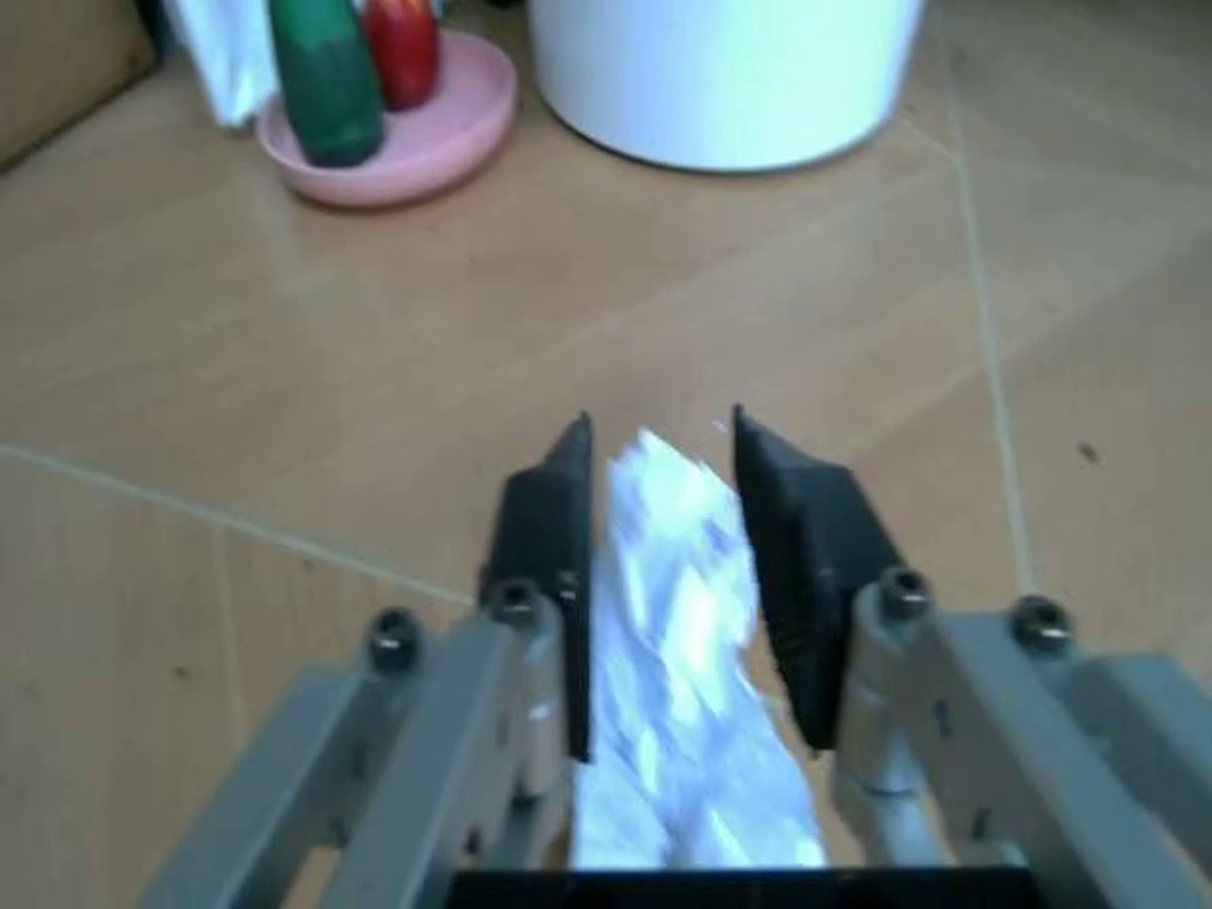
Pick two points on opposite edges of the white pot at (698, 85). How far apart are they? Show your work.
Physical size ≈ 30.8 cm
Edge pixels: (540, 85), (898, 85)
Size in the image = 898 - 540 = 358 px
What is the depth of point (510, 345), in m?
0.396
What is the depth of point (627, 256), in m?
0.443
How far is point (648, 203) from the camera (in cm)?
47.8
